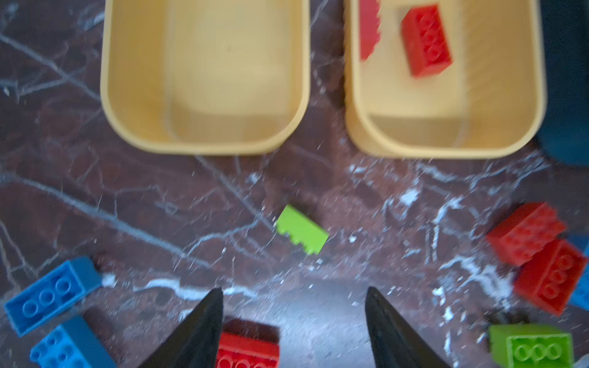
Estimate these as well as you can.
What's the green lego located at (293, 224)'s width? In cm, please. 2.6 centimeters
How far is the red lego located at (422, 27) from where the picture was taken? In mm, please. The red lego located at (422, 27) sits about 220 millimeters away.
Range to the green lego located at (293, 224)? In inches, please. About 7.6 inches from the camera.
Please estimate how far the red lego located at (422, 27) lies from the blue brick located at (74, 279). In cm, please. roughly 41.8 centimeters
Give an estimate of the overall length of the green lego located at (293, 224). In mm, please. Looks like 48 millimeters.
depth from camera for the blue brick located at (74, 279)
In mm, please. 193 millimeters or so.
